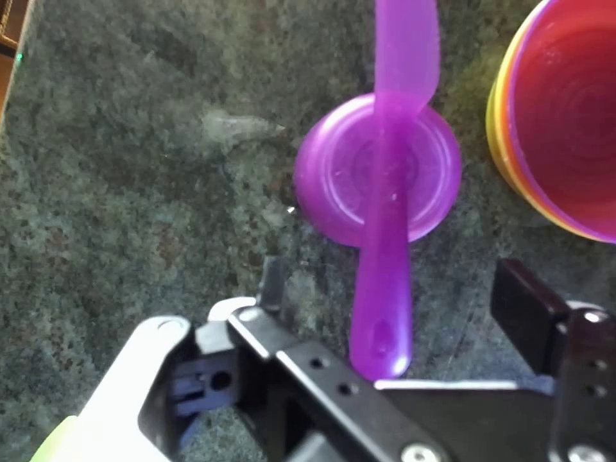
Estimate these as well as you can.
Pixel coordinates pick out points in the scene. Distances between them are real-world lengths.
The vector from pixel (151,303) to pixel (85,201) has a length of 0.067 m.
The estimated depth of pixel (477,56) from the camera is 0.249 m.
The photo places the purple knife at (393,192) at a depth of 0.162 m.
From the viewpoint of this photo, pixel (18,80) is 0.255 m away.
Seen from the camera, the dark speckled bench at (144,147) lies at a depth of 0.256 m.
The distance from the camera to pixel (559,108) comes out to 0.237 m.
